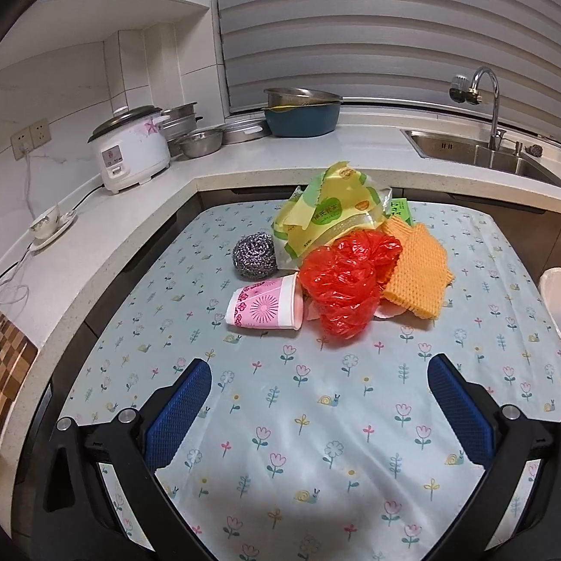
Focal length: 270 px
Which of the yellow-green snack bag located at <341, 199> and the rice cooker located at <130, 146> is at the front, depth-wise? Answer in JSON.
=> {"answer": "yellow-green snack bag"}
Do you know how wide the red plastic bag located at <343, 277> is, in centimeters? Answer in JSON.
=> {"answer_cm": 8.7}
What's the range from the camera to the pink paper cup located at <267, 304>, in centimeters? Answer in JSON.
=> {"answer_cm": 29.2}
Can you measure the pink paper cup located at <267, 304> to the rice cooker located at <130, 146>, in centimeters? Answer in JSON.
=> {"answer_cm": 64.8}
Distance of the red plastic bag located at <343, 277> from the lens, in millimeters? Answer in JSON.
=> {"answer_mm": 260}
